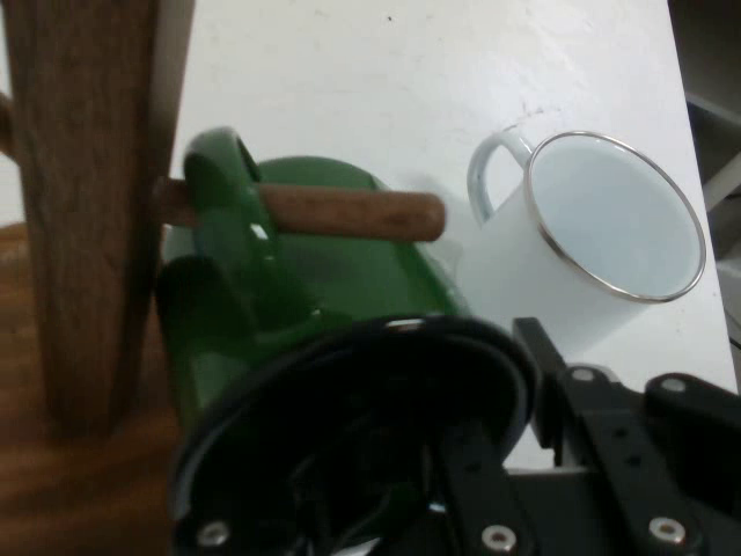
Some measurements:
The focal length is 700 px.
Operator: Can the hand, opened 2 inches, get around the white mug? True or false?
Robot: False.
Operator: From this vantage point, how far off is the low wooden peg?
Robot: About 4.9 inches from the camera.
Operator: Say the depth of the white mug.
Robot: Approximately 12.9 inches.
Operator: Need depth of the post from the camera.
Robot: About 4.9 inches.
